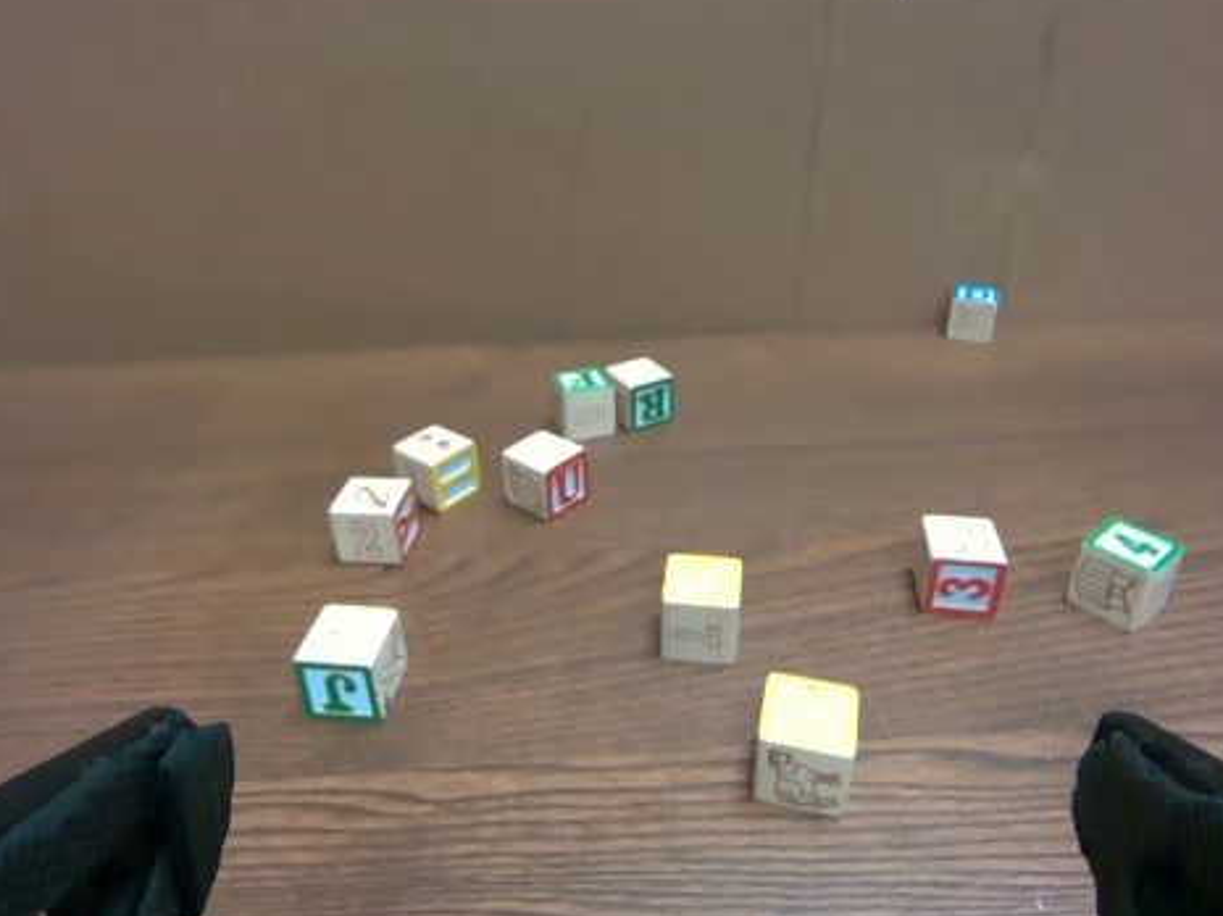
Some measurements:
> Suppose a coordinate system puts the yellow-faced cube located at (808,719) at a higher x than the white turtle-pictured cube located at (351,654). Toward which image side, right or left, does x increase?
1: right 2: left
1
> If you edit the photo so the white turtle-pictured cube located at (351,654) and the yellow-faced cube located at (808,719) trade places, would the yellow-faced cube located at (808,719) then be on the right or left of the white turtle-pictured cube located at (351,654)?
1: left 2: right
1
